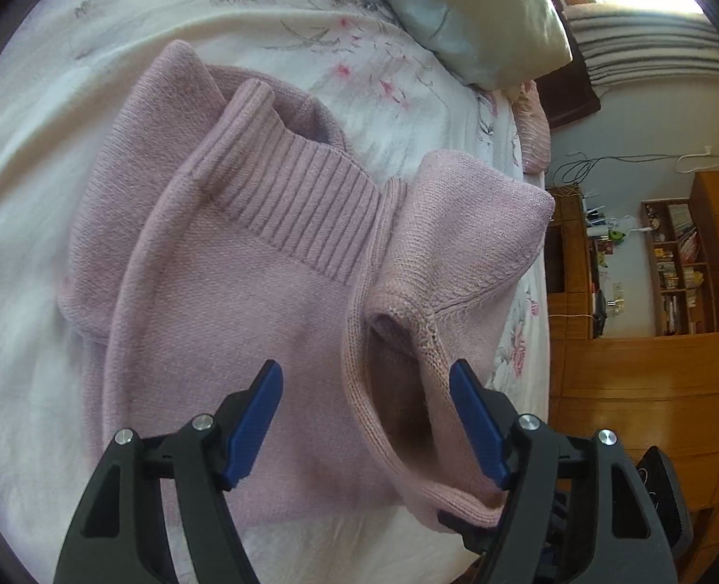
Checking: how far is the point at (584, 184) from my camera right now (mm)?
1691 millimeters.
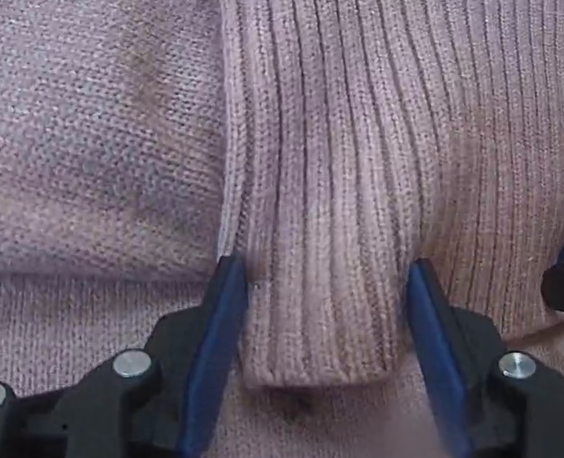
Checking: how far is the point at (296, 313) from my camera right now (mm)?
116 millimeters.
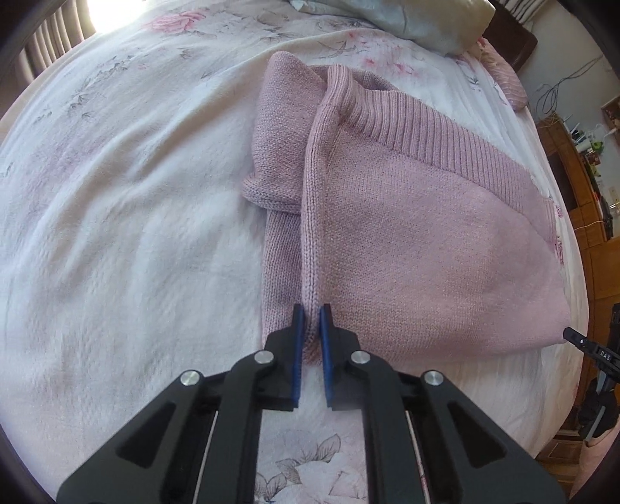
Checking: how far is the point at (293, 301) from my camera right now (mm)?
145 millimeters.
